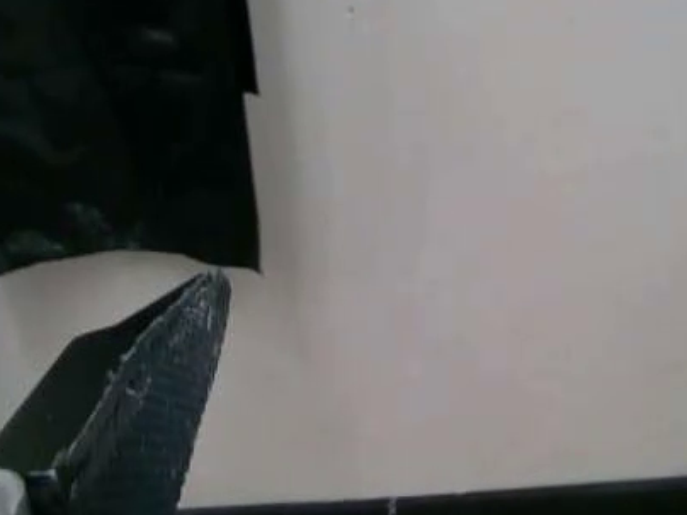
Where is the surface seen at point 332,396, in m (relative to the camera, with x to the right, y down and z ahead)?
(-0.011, 0.107, 0.563)

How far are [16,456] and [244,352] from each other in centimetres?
48.7

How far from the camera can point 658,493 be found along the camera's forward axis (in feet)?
1.797

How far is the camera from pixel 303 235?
49.8 cm

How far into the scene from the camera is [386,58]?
16.97 inches

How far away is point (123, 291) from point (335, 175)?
0.227 metres

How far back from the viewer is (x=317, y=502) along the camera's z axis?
62.3 centimetres

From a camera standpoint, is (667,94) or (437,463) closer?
(667,94)

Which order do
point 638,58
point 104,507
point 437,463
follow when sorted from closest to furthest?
point 104,507
point 638,58
point 437,463

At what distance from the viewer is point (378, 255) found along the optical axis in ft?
1.619

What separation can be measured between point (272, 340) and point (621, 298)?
1.073ft

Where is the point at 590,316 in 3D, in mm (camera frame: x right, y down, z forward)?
(227, 41, 487)

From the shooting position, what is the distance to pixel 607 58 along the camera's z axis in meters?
0.407

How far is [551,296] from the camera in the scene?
0.485 metres

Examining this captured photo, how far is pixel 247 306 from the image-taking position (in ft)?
1.749

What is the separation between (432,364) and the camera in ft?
1.735

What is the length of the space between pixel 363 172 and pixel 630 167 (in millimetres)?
220

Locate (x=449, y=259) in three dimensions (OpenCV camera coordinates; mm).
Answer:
(94, 1, 485)

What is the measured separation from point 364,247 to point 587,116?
20.2cm

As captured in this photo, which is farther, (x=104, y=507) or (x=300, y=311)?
(x=300, y=311)

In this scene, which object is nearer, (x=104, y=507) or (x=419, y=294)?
(x=104, y=507)

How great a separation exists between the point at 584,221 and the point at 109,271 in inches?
17.06

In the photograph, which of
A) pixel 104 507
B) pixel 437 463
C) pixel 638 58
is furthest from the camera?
pixel 437 463
